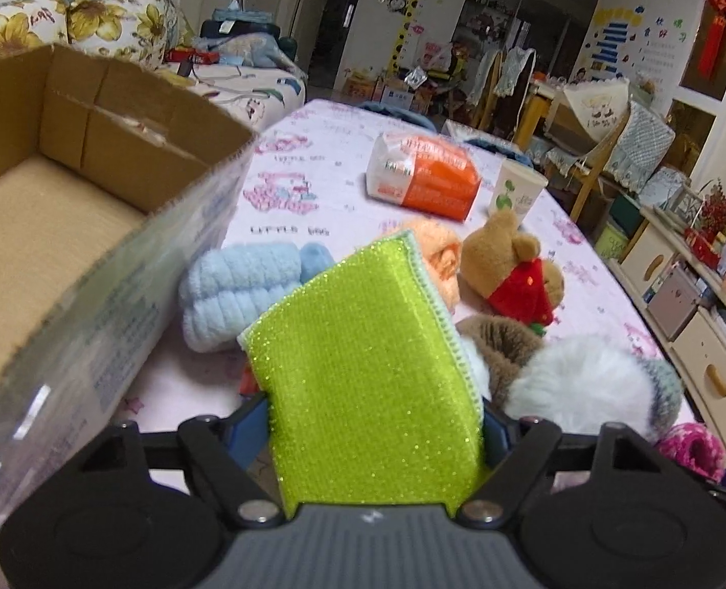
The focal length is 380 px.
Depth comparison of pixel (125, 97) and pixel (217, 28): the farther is pixel (217, 28).
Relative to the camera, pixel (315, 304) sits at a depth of 5 inches.
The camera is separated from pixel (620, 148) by 53 inches.
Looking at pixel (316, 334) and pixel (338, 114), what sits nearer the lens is pixel (316, 334).
